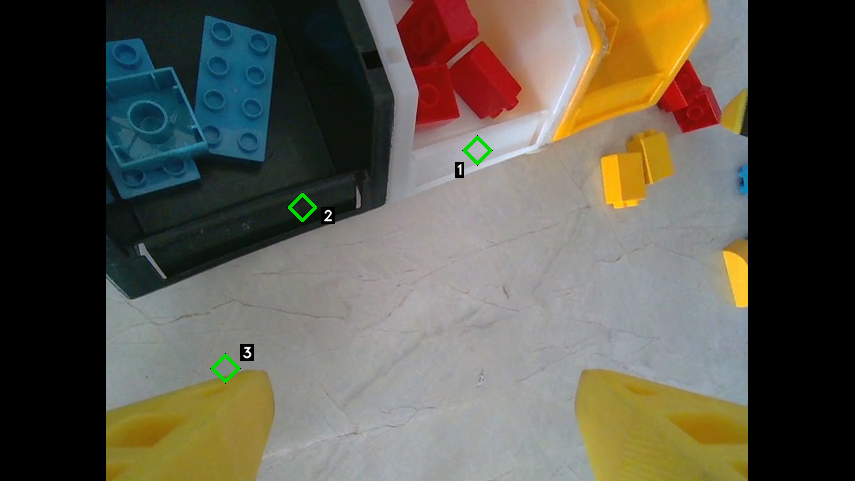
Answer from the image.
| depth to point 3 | 0.199 m |
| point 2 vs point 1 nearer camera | Point 2 |
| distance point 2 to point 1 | 0.102 m |
